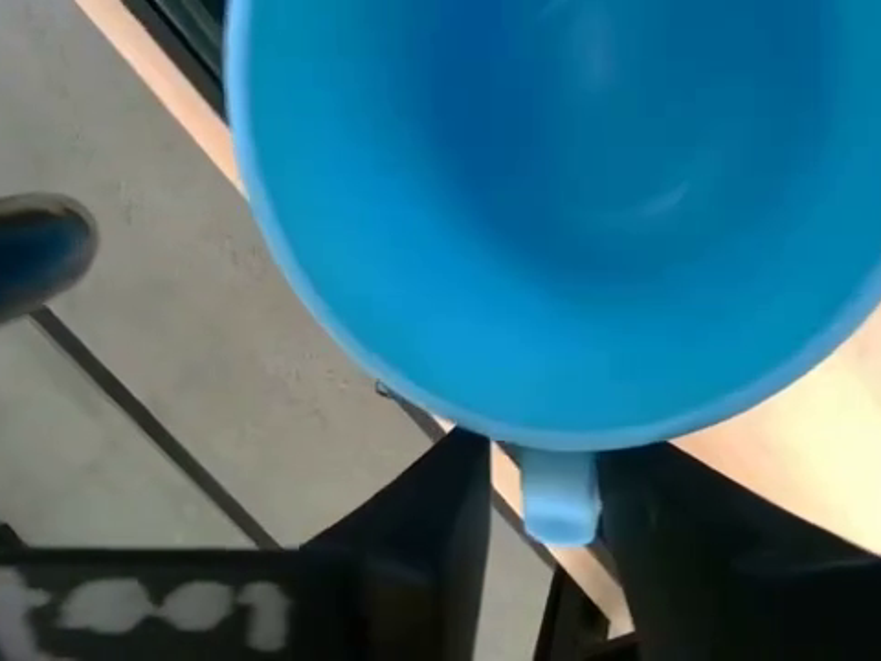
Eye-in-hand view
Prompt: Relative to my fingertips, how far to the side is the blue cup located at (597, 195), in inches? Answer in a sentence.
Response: Laterally, the blue cup lies away from the gripper tips by 0.4 in to the right.

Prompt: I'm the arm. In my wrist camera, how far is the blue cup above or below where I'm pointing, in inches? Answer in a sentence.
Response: In the gripper's frame, the blue cup sits relative to its pointing line, up or down, at 1.6 in up.

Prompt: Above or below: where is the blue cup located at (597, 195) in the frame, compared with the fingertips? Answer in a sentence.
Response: The blue cup located at (597, 195) appears above the fingertips in the frame.

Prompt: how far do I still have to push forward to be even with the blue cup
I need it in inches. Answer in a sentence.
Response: Projected onto the approach axis, the distance from the fingertips to the blue cup comes to 1.0 in.

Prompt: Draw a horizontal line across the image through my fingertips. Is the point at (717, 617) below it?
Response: Yes.

